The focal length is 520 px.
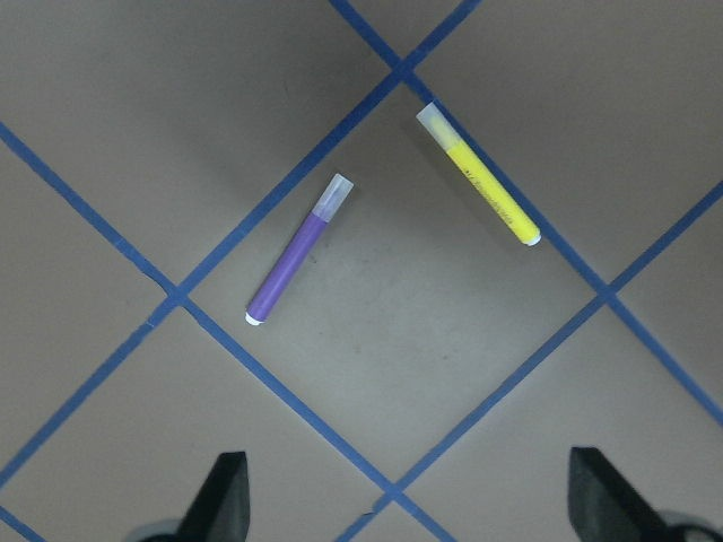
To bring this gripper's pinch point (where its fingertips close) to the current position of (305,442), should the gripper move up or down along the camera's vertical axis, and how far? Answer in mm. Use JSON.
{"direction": "down", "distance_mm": 69}

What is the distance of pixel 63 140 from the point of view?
1.166 feet

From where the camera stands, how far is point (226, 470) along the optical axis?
0.132 m

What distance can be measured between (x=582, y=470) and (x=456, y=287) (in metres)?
0.243

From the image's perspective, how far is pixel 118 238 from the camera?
36.6 centimetres

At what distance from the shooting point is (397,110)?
1.163 feet

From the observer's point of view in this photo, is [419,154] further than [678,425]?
No

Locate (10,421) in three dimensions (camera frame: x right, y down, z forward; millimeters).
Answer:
(-262, 110, 386)

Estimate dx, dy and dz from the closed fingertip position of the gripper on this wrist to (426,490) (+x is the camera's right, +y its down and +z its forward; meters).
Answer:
(0.035, 0.108, 0.238)

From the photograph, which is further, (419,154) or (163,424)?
(163,424)

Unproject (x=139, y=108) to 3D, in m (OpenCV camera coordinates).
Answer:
(-0.152, -0.111, 0.353)

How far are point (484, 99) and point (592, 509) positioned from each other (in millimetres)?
286

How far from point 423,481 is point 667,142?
0.300m

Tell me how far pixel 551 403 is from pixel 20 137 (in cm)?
41.9

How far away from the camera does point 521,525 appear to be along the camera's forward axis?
40.4 cm

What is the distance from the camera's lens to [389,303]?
1.233ft

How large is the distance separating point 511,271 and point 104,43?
316 millimetres

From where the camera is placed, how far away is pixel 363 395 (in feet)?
1.268

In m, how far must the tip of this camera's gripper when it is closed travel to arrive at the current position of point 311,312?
0.224

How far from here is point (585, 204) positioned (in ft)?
1.200

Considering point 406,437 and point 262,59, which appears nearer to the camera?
point 262,59

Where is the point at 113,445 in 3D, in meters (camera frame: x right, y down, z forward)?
(-0.187, 0.129, 0.390)

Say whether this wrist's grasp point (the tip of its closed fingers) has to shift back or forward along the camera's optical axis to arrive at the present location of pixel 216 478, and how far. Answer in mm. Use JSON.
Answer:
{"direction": "back", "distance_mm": 32}

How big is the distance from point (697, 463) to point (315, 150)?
0.369 meters

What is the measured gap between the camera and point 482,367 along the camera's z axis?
0.384 meters
